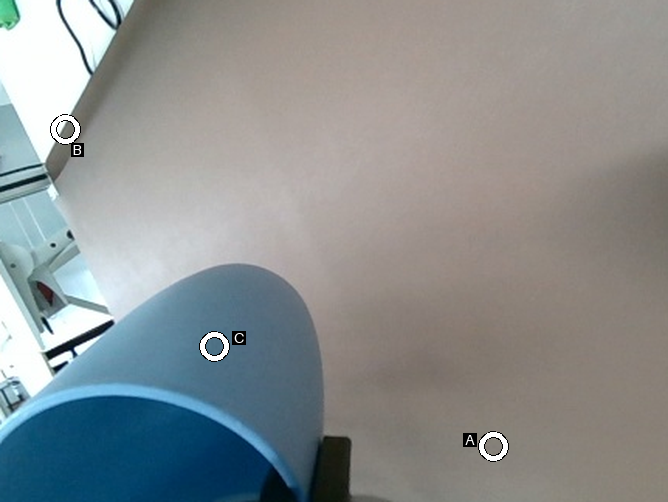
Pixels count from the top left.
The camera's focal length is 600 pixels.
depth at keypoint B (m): 1.015
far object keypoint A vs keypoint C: keypoint A
